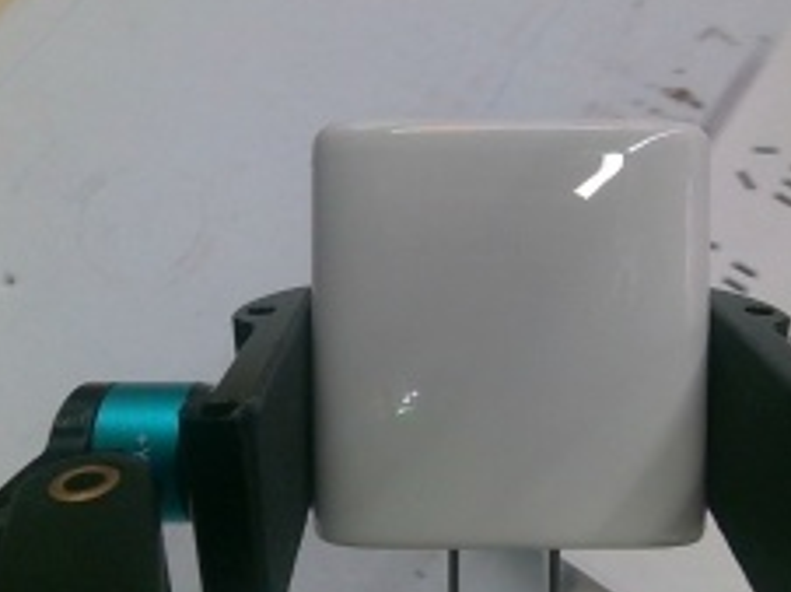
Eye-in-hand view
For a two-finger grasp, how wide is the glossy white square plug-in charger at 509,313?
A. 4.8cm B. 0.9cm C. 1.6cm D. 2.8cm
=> A
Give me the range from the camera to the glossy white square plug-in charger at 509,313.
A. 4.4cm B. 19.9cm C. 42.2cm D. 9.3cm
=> D
